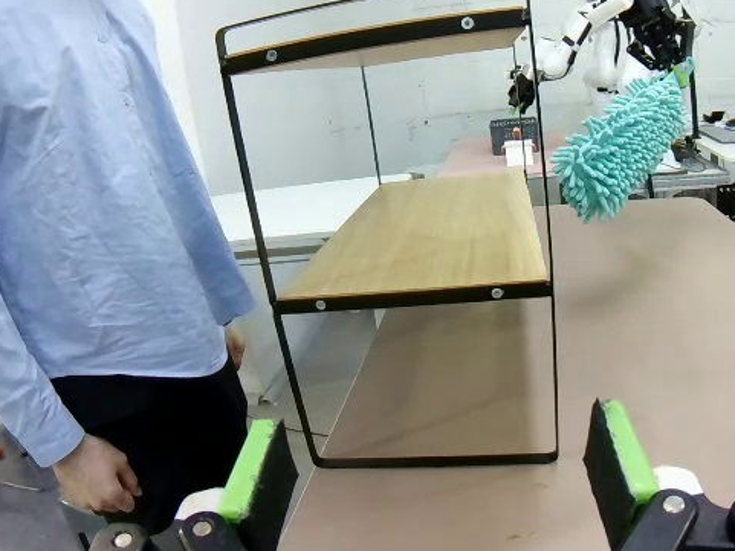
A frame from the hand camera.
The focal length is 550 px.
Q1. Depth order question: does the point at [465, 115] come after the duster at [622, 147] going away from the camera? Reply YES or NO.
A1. YES

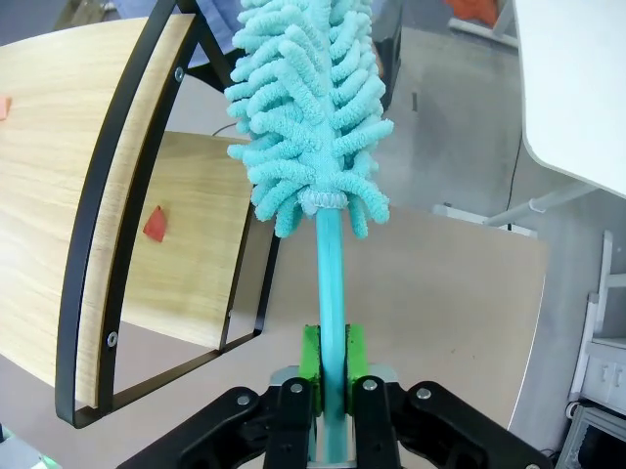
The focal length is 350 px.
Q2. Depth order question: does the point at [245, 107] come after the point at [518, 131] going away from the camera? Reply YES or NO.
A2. NO

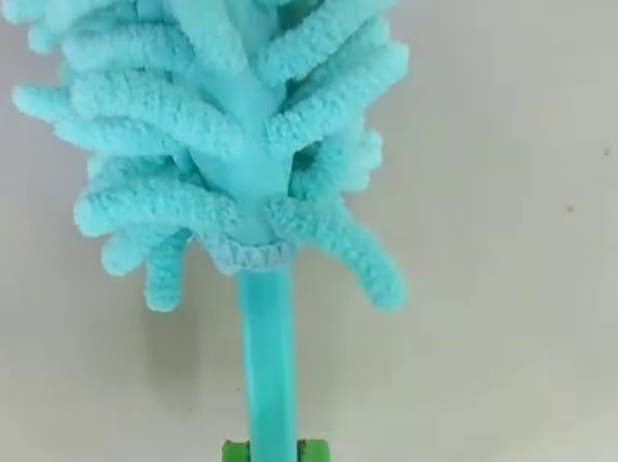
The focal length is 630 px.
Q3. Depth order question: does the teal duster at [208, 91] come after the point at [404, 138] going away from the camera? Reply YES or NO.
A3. NO

